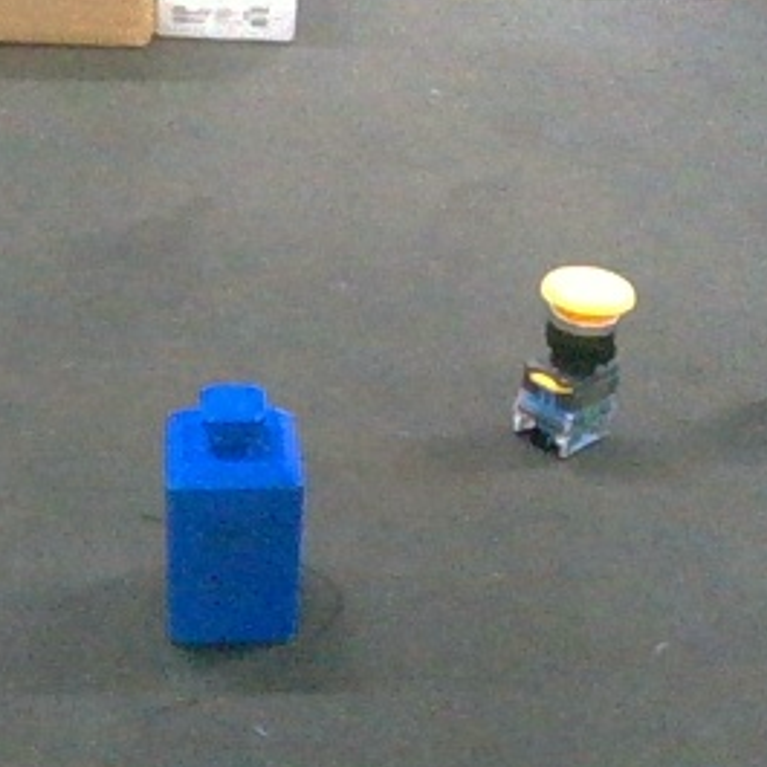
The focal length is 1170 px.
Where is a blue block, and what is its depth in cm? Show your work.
Location: (230, 450)
Edges: (234, 386), (234, 643)
Apparent size = 643 - 386 = 257 px
Physical size ≈ 9.3 cm
Distance = focal length · physical size / apparent size = 1170 · 9.3 / 257 = 42.3 cm
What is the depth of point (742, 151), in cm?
92.9
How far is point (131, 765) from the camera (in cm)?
37.3
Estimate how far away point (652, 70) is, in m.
1.130
